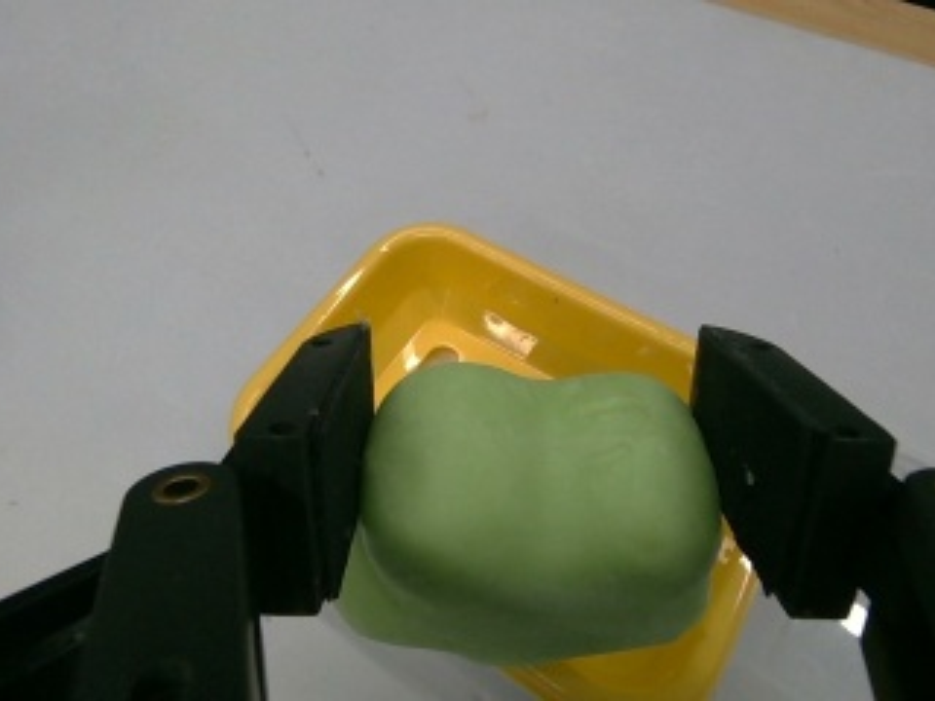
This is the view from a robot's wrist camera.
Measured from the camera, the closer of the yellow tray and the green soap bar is the green soap bar.
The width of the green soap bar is 4.9 cm.
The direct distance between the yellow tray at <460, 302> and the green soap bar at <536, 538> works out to 12.4 cm.
